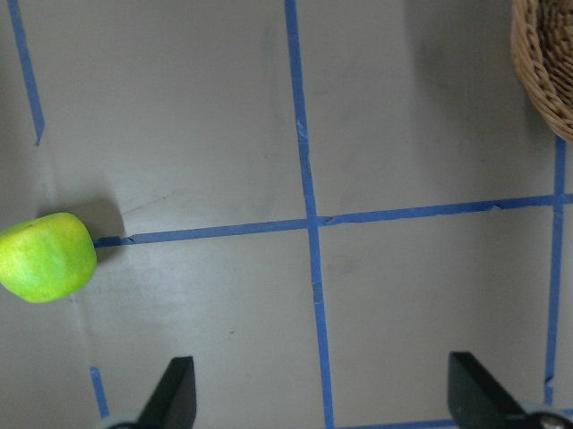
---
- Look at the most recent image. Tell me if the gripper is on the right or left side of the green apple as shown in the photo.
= right
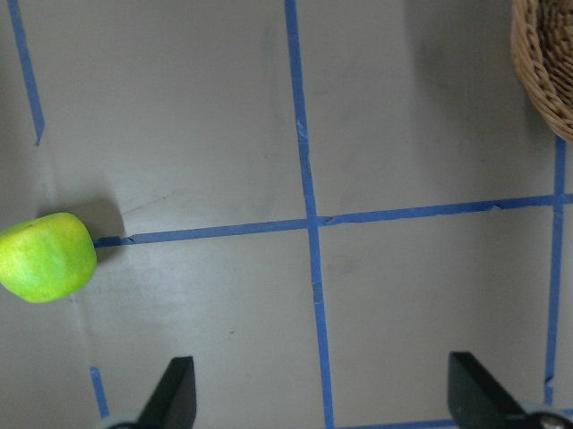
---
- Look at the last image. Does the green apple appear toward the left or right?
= left
